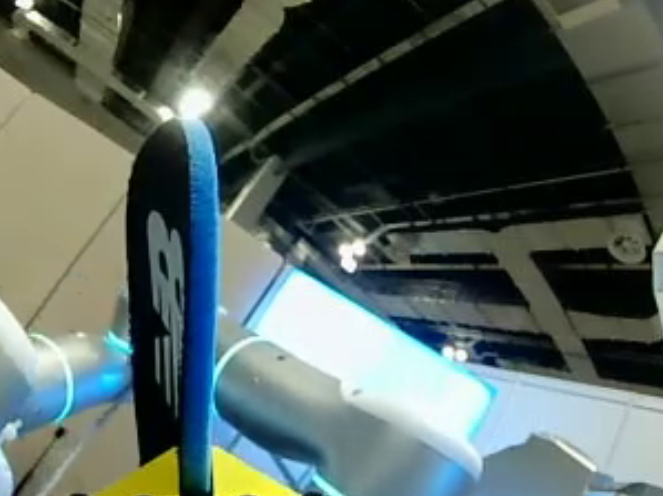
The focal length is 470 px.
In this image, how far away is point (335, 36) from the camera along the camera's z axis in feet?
21.291

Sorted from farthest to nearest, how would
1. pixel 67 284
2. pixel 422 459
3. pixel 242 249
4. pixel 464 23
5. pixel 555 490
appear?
pixel 464 23
pixel 242 249
pixel 67 284
pixel 555 490
pixel 422 459

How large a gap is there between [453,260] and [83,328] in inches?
312.37

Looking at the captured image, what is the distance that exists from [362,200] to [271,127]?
2.176 m

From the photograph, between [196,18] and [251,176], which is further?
[251,176]

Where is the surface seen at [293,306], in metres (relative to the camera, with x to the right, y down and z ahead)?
(-0.158, 0.249, 1.987)

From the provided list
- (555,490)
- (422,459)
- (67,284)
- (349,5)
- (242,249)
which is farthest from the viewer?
(349,5)

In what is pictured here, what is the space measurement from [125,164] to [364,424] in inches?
80.74

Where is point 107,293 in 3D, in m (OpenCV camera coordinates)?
(-0.992, 0.203, 1.916)

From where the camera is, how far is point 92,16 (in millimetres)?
7227

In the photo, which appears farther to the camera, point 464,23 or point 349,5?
point 349,5

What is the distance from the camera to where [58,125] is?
194.9 cm

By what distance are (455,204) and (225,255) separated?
21.190 feet

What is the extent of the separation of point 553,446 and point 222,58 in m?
7.890

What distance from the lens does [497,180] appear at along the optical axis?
716.3 centimetres

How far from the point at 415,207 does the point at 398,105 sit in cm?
204.9

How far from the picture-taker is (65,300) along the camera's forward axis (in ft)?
5.978

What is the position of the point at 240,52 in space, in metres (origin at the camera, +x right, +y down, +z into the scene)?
(-1.325, -3.195, 7.055)

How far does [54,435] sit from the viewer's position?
161.8 centimetres

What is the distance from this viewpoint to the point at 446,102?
6.591m

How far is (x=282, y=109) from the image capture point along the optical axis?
26.171 feet

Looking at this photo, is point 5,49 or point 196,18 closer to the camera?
point 196,18

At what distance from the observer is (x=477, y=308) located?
9.519 meters
